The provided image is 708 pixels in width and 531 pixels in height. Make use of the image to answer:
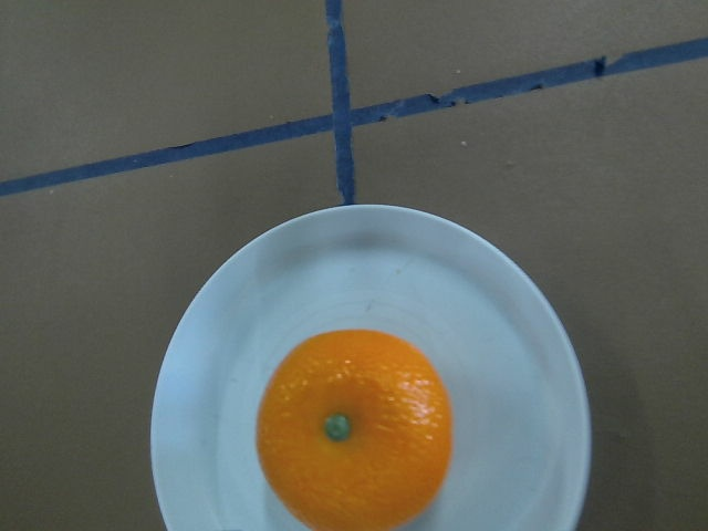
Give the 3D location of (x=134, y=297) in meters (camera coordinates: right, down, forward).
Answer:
(-0.122, 0.018, 0.282)

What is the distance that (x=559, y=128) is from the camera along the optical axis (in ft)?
0.80

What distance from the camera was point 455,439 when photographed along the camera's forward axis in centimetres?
21.8

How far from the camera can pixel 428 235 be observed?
23.2 cm

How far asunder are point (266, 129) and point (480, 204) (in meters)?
0.13

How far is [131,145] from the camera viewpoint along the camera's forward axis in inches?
12.15

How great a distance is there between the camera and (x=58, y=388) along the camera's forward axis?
0.28 m

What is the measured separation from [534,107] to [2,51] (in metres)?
0.36

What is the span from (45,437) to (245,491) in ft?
0.40

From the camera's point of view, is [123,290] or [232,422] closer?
[232,422]

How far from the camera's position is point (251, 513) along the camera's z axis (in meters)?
0.23

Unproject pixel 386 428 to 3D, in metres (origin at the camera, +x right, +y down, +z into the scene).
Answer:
(0.011, 0.056, 0.174)

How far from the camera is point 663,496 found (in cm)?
19.4

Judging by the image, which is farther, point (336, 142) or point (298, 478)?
point (336, 142)

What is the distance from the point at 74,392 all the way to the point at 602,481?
10.30 inches

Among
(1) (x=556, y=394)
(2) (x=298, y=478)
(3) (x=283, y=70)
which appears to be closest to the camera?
(2) (x=298, y=478)

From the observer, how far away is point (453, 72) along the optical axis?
0.866ft

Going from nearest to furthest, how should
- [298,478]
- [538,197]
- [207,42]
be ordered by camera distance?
1. [298,478]
2. [538,197]
3. [207,42]

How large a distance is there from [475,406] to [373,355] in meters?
0.06

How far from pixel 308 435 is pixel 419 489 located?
43 millimetres

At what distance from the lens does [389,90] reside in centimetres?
27.1

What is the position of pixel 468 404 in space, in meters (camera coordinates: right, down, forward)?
(0.049, 0.060, 0.220)

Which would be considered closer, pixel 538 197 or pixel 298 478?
pixel 298 478
